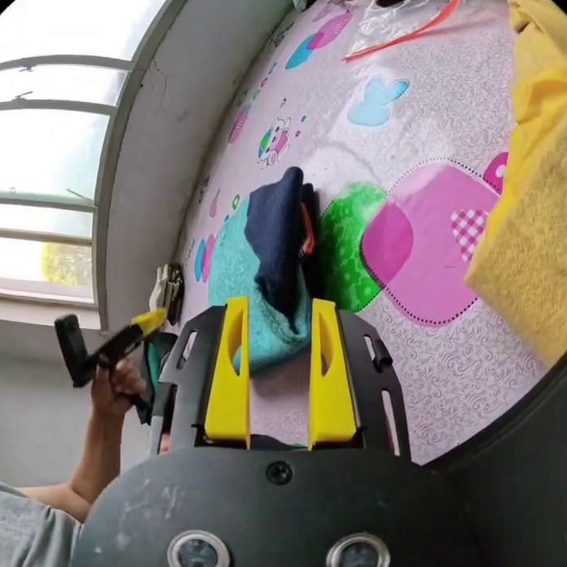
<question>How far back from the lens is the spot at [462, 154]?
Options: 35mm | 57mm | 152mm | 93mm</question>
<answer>152mm</answer>
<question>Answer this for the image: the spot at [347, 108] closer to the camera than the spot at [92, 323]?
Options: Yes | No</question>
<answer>Yes</answer>
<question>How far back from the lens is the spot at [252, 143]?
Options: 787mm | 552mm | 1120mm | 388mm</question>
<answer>552mm</answer>
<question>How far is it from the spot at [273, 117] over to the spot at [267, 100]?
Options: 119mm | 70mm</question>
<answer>119mm</answer>
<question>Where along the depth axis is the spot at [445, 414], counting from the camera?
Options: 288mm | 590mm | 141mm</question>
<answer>141mm</answer>
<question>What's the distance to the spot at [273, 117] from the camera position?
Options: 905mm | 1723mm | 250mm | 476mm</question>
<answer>476mm</answer>
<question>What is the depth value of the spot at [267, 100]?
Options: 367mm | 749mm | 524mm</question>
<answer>524mm</answer>
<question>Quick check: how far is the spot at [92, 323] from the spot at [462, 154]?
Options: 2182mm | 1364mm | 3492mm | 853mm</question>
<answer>2182mm</answer>
